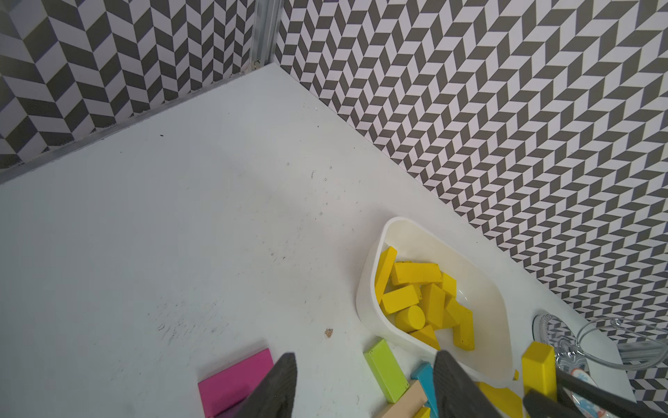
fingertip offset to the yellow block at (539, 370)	142 mm right / 86 mm down / 49 mm forward
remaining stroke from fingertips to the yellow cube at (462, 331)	199 mm
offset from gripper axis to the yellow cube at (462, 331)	176 mm right / 227 mm down
